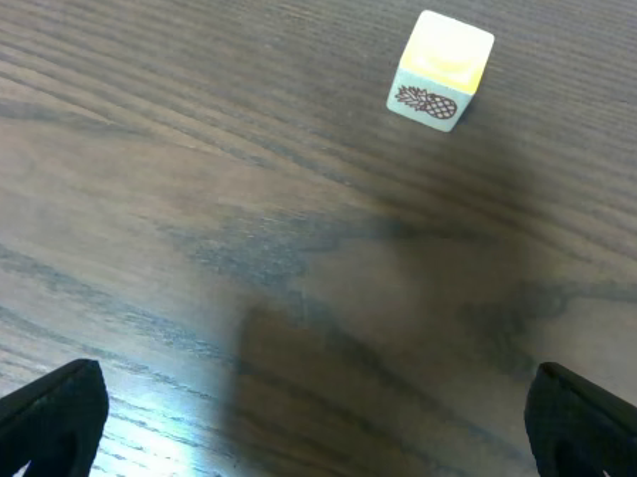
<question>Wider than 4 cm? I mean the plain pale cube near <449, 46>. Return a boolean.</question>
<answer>false</answer>
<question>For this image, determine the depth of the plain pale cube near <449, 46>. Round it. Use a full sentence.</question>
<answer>Measured from the camera, the plain pale cube near <449, 46> is 17 cm away.</answer>
